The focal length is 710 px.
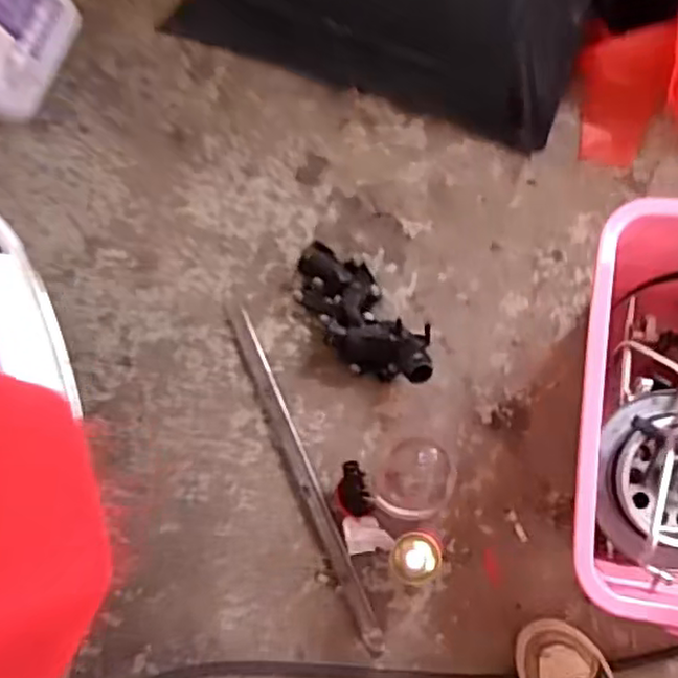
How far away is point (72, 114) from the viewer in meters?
1.251

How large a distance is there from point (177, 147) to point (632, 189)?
74.1cm

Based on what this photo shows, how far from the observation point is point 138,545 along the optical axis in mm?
1096

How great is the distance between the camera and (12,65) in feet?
3.872

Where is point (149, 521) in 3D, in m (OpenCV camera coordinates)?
(-0.282, 0.282, 1.102)

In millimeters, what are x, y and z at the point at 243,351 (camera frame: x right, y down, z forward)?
(-141, 22, 1111)

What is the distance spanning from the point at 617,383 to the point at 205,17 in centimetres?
88.9

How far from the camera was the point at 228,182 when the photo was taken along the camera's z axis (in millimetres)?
1183

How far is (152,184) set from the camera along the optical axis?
1.210m

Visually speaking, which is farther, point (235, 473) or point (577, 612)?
point (235, 473)

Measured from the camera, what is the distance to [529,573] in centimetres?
99.4

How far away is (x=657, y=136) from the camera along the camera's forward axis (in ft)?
3.499

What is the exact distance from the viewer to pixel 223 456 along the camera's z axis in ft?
3.620

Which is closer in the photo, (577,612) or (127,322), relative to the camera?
(577,612)

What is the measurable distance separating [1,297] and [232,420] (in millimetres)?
380

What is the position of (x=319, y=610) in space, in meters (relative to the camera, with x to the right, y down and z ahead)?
(-0.023, 0.403, 1.035)

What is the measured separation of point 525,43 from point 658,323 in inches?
17.57

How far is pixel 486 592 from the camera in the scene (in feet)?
3.303

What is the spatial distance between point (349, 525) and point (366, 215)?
1.581ft

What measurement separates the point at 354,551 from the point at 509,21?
79.4cm
